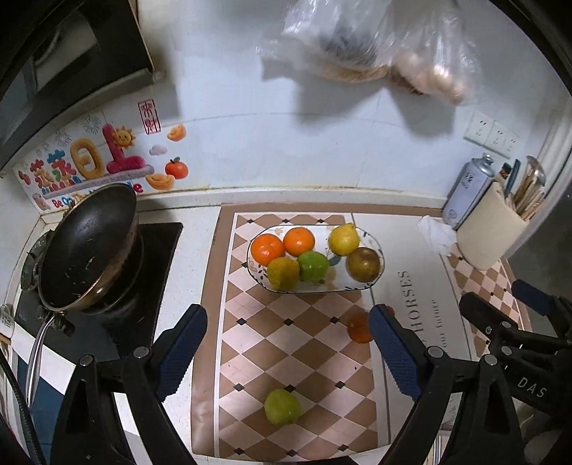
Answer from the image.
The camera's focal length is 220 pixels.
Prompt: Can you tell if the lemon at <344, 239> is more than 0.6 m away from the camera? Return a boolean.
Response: False

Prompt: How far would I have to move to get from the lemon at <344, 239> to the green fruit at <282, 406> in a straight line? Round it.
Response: 0.31 m

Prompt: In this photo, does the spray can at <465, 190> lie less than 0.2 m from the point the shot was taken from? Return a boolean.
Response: False

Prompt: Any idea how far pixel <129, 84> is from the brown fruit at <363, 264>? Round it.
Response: 0.50 m

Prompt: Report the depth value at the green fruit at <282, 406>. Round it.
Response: 0.24 m

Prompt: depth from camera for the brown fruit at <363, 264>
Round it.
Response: 0.37 m

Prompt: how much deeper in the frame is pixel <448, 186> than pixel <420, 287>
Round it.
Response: 0.11 m

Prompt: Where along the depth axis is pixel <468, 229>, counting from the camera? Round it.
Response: 0.44 m

